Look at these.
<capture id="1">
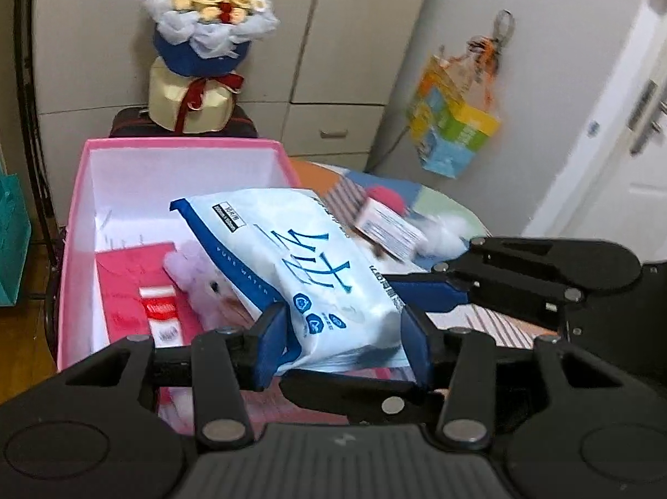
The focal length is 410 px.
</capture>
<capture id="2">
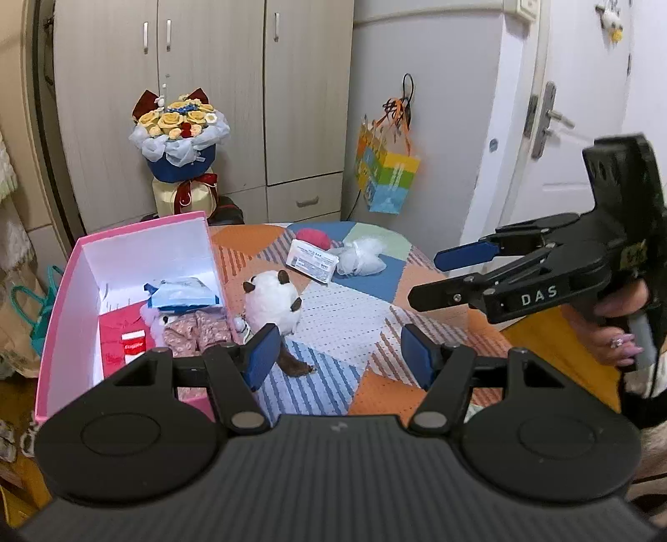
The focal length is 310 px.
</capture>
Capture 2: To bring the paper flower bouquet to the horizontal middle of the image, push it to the right.
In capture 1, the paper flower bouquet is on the left.
